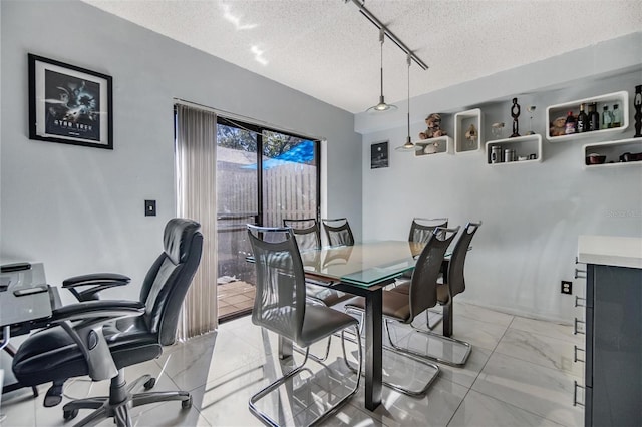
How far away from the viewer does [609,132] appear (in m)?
2.47

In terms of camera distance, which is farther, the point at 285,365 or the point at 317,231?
the point at 317,231

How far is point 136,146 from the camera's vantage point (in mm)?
2197

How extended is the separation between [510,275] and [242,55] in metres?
3.54

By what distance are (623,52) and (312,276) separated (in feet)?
10.4

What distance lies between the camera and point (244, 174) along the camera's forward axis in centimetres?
312

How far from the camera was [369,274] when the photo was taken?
1.68 metres

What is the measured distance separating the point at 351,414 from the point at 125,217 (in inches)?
81.0

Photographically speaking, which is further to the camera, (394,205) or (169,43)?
(394,205)

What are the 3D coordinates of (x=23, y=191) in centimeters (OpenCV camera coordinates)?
(-183, -13, 175)

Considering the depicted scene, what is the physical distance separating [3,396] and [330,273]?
6.81ft

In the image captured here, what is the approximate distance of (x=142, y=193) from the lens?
7.33ft

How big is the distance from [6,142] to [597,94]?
180 inches

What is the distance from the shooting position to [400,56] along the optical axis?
8.71 feet

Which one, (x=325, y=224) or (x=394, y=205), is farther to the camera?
(x=394, y=205)

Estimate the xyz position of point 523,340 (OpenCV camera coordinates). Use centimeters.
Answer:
(173, 108, 243)

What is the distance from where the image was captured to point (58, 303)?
1428mm

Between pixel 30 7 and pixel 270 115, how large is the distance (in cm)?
186

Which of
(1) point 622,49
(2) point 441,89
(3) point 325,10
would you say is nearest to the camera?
(3) point 325,10

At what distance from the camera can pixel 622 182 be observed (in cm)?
250

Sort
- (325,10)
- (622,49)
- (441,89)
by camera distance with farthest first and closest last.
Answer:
(441,89)
(622,49)
(325,10)

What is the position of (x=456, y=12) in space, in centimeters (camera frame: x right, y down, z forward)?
(98, -145, 205)

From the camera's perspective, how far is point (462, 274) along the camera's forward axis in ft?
7.62
